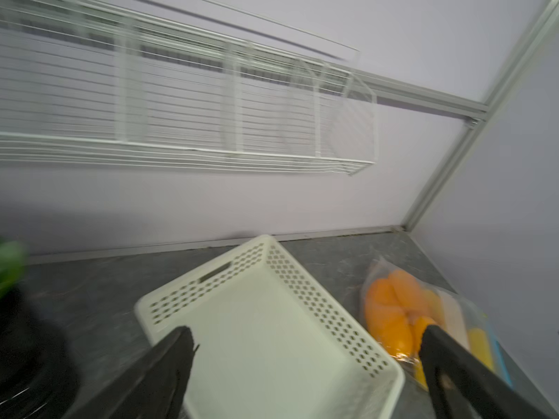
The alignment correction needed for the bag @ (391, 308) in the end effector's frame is 179 millimeters to the right and 294 millimeters down.
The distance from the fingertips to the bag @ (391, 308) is 438 millimeters.
